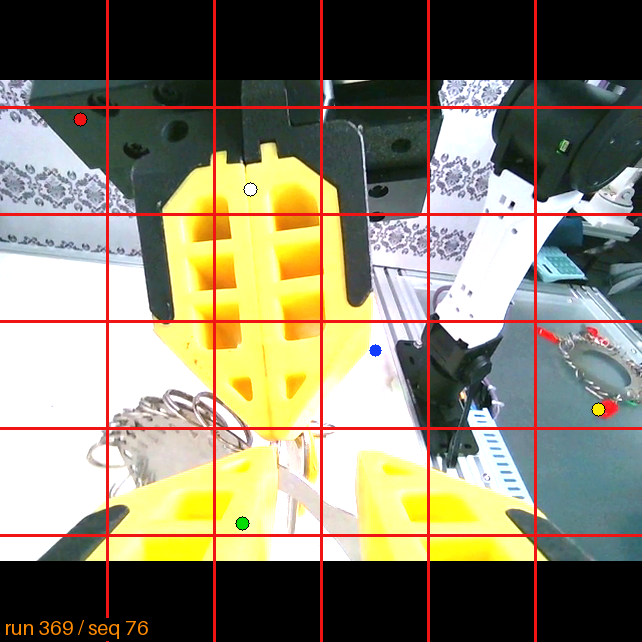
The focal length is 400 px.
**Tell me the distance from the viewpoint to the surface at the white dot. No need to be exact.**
87 mm, roughly.

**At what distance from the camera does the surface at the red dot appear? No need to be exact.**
It's roughly 96 mm from the lens.

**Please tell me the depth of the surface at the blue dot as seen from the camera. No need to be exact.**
625 mm.

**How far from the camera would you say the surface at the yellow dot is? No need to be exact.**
Depth: 626 mm.

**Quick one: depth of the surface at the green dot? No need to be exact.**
It's 60 mm away.

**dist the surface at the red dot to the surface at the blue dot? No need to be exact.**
558 mm

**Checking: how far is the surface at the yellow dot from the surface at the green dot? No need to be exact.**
I get 741 mm.

